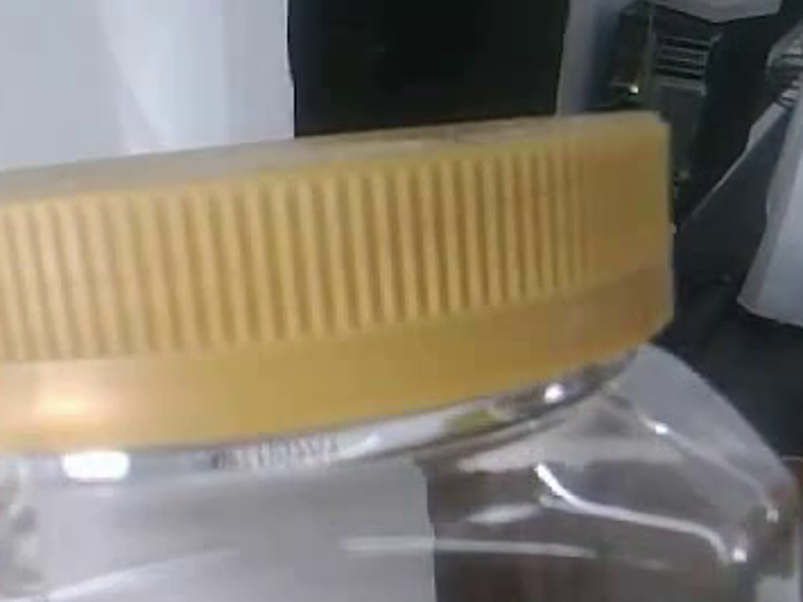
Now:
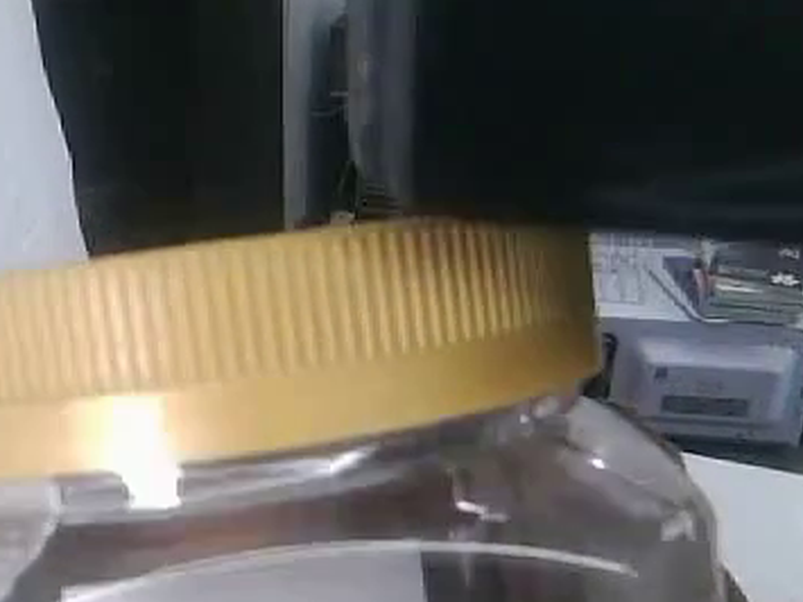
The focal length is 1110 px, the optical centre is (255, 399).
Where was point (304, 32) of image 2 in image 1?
[588, 19]
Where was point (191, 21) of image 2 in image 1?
[468, 1]
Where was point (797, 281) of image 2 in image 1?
out of view
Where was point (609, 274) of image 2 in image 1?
out of view
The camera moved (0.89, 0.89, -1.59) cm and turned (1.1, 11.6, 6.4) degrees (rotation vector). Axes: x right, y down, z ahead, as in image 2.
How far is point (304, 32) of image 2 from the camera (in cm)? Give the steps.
Match in image 1: (588, 19)
Lens distortion: small
Without the rotation = (588, 19) rotated by (-1.1, -11.6, -6.4) degrees = (312, 34)
Disparity in x = 312 - 304 = 8 px, too small to triangulate
Depth ~ 233.2 cm
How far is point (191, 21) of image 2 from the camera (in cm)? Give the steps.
Match in image 1: (468, 1)
Lens distortion: small
Without the rotation = (468, 1) rotated by (-1.1, -11.6, -6.4) degrees = (197, 22)
Disparity in x = 197 - 191 = 6 px, too small to triangulate
Depth ~ 226.4 cm
